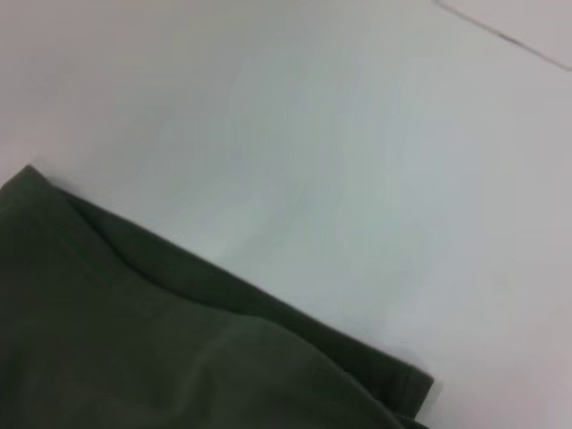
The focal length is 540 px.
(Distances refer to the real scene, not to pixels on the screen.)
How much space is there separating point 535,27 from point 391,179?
159 millimetres

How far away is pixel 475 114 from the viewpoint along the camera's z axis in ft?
1.108

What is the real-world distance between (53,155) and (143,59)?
0.086 metres

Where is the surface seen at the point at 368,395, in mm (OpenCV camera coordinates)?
(36, 84, 254)

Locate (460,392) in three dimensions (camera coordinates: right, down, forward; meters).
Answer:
(0.082, 0.085, 0.264)

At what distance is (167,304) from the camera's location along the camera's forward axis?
0.278m

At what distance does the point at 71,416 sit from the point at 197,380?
59 millimetres

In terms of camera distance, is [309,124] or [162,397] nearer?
[162,397]

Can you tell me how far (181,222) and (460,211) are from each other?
0.157m

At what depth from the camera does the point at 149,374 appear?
0.259 metres

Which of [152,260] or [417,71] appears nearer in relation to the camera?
[152,260]

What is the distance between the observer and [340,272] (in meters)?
0.292

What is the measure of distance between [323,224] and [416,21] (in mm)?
168

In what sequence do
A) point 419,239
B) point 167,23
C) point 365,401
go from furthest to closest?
point 167,23, point 419,239, point 365,401

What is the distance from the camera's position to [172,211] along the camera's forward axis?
1.007 feet

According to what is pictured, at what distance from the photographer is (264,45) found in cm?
36.3

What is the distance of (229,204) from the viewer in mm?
310

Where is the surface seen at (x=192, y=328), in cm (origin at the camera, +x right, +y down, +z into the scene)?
(-4.9, 5.6, 27.0)

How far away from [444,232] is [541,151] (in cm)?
8.3

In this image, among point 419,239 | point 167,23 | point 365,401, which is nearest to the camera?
point 365,401

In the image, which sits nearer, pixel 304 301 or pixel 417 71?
pixel 304 301

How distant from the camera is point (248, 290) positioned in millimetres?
283

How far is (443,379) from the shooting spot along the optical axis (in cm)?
26.7
